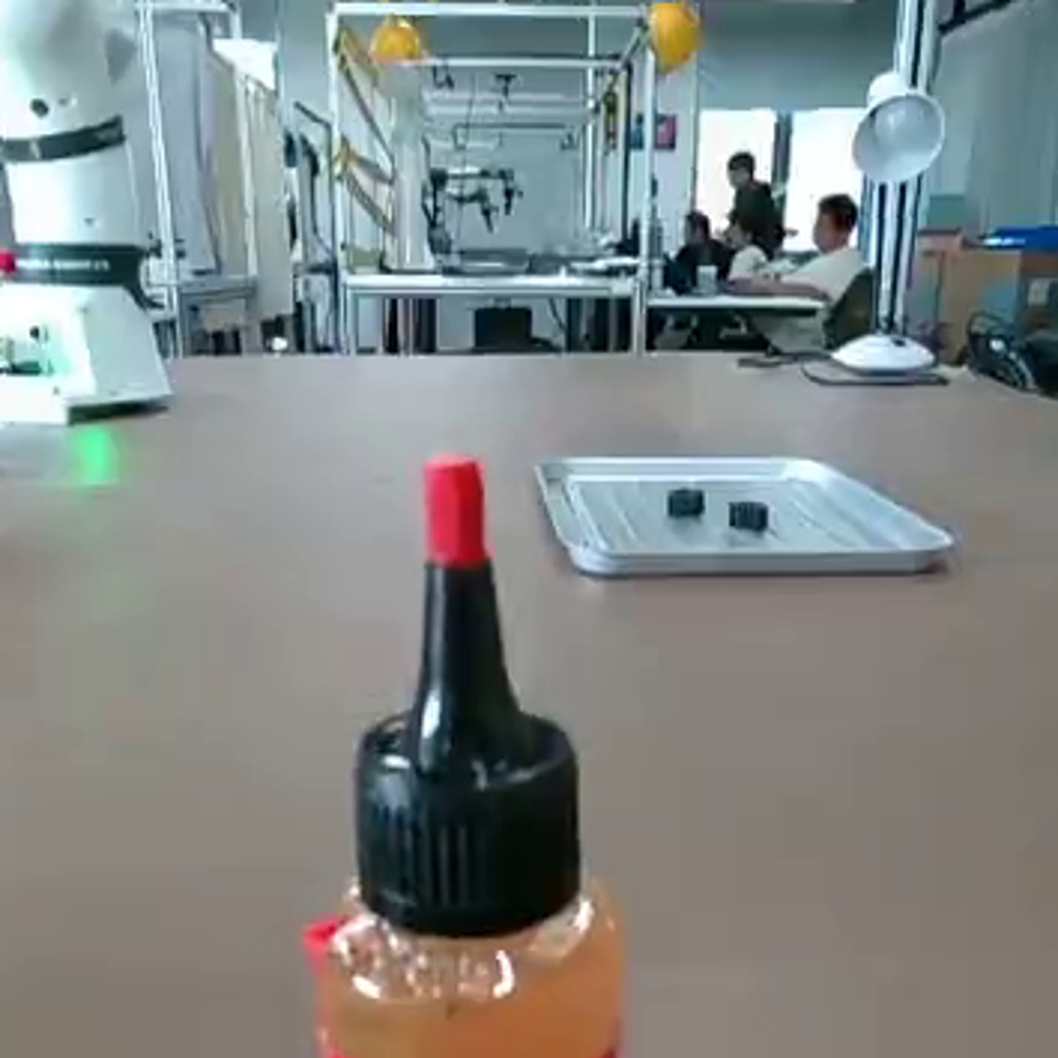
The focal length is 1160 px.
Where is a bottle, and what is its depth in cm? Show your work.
Location: (467, 966)
Edge pixels: (309, 935), (620, 935)
Apparent span = 620 − 309 = 311 px
Real span ≈ 3.3 cm
Depth = focal length × real span / apparent span = 1160 × 3.3 / 311 = 12.3 cm
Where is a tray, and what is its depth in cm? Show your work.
Location: (835, 524)
Edge pixels: (551, 517), (922, 517)
Apparent span = 922 − 551 = 371 px
Real span ≈ 20.1 cm
Depth = focal length × real span / apparent span = 1160 × 20.1 / 371 = 62.8 cm
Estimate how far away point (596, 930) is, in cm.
11.7
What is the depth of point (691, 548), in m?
0.602
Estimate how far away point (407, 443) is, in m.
0.940
